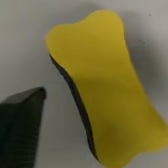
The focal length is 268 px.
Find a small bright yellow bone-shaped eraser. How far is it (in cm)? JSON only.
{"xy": [105, 87], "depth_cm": 12.6}
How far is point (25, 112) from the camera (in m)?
0.081
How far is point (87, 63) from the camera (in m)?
0.127
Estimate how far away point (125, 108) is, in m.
0.126
